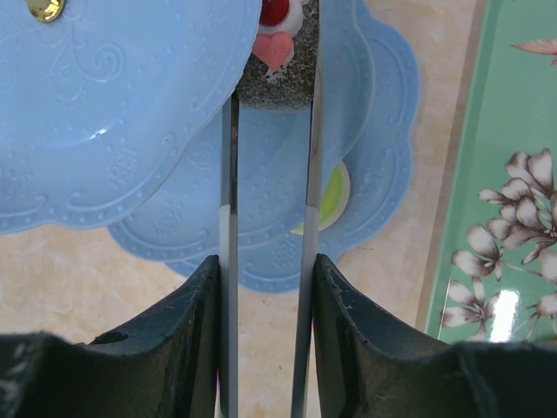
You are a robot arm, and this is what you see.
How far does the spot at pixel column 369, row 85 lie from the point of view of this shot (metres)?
0.186 metres.
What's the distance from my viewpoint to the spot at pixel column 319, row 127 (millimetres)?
148 millimetres.
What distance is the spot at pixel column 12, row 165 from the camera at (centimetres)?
12.5 centimetres.
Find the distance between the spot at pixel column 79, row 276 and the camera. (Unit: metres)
0.368 metres.
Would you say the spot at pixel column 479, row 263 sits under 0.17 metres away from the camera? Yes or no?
No.
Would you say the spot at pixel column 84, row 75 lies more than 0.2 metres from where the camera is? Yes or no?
No.
